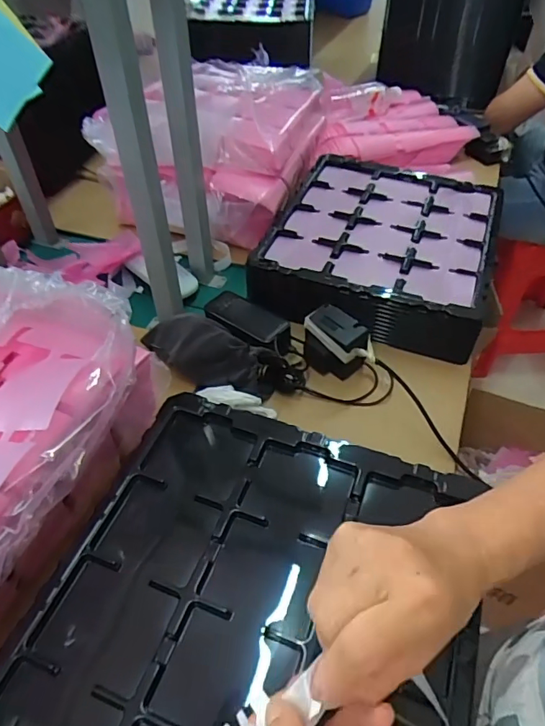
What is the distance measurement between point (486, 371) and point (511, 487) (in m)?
1.325

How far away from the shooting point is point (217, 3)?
147.3 centimetres

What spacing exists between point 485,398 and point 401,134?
1.913 feet

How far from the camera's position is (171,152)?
2.444ft

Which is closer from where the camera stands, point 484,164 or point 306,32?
point 484,164

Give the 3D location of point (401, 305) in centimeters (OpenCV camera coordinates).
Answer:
(17.2, -7.6, 64.3)

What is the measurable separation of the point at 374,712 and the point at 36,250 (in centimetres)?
89.2

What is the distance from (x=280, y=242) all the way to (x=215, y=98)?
29.5 cm

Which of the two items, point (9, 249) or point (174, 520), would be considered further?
point (9, 249)

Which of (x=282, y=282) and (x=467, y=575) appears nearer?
(x=467, y=575)

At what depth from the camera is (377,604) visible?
0.235m

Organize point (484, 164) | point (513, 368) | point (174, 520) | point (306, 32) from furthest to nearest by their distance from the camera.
point (513, 368)
point (306, 32)
point (484, 164)
point (174, 520)

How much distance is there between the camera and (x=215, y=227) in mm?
827

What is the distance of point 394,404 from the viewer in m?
0.625

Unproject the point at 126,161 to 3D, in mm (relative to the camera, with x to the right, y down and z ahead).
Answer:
(-172, -238, 571)

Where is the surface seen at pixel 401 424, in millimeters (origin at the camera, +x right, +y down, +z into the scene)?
(165, 79, 618)

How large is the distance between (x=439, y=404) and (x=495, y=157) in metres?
0.701

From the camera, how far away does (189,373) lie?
644 millimetres

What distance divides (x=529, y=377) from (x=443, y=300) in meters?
1.252

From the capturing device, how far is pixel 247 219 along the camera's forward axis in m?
0.794

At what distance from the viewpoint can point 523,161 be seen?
1.378m

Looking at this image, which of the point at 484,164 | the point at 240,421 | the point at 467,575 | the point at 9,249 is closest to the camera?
the point at 467,575

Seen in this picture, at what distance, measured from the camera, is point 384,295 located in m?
0.656
